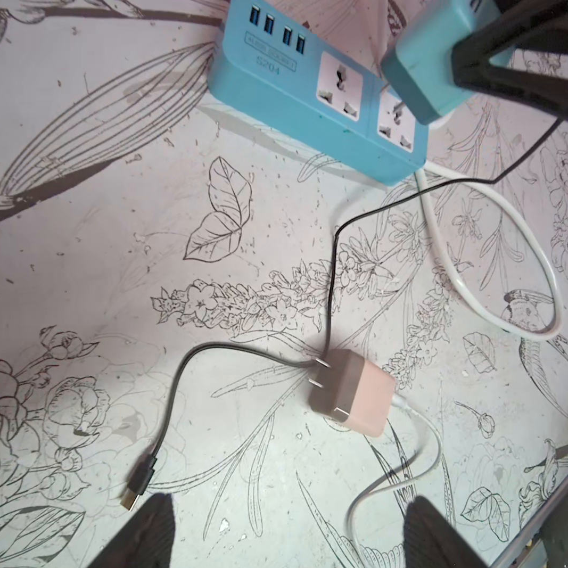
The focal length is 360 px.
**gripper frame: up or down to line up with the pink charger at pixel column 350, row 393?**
The gripper should go down.

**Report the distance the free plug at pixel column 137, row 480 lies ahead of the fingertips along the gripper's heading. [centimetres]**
Something like 6.4 centimetres.

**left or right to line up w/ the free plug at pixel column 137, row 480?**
For the free plug at pixel column 137, row 480, it's left.

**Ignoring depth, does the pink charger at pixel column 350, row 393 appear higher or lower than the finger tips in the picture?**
The pink charger at pixel column 350, row 393 is higher in the picture.

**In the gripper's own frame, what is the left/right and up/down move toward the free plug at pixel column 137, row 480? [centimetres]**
Move the gripper 7.8 centimetres left and 6.4 centimetres down.

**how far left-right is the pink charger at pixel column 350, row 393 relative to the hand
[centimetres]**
Maybe 3.6 centimetres right.

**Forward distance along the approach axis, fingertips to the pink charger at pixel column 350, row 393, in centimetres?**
11.2 centimetres.

